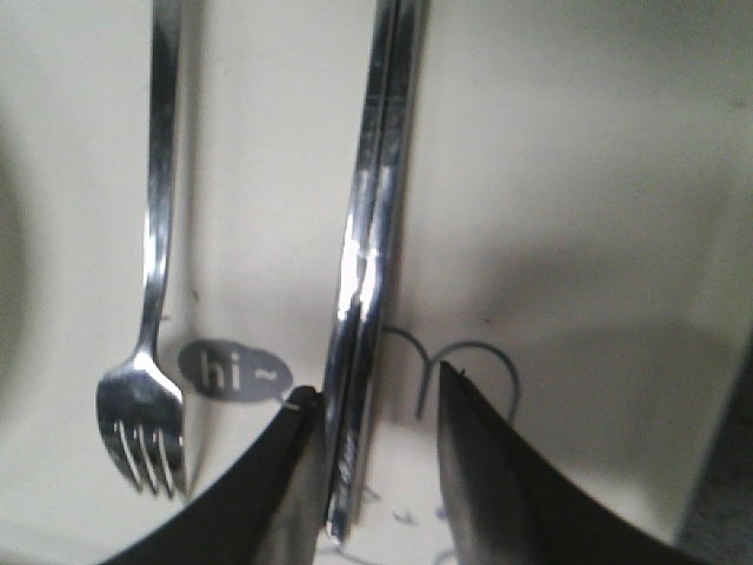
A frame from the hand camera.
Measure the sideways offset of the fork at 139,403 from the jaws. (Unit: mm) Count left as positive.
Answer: 61
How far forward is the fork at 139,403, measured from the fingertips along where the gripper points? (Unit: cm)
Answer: 2.6
